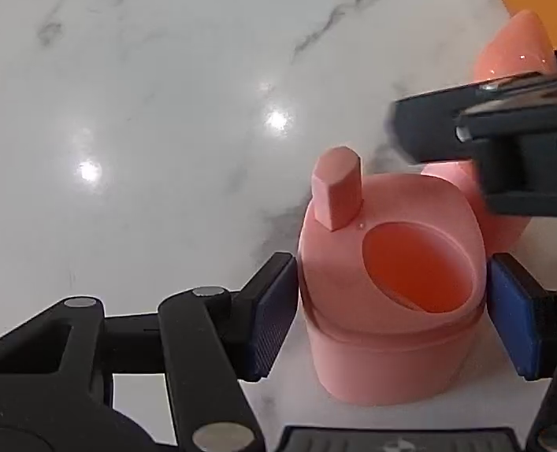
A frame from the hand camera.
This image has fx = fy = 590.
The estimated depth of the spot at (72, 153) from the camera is 27.1 cm.
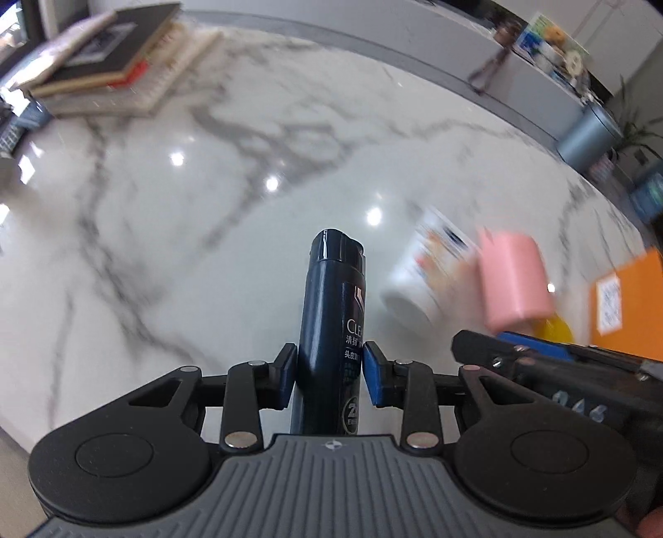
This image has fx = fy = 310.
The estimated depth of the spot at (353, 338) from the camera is 13.5 cm.
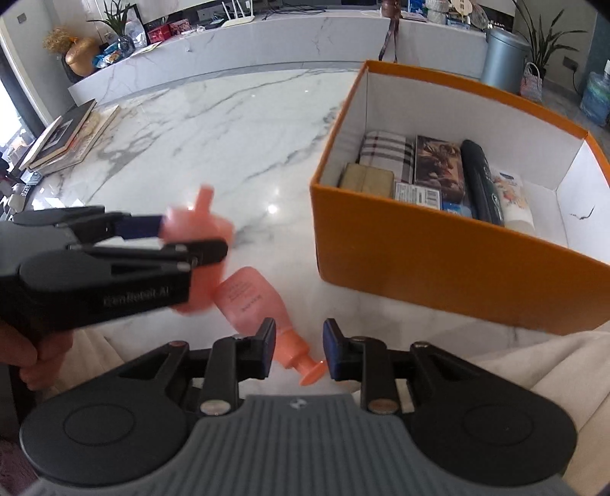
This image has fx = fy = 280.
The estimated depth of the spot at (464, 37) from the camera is 106.2 cm.
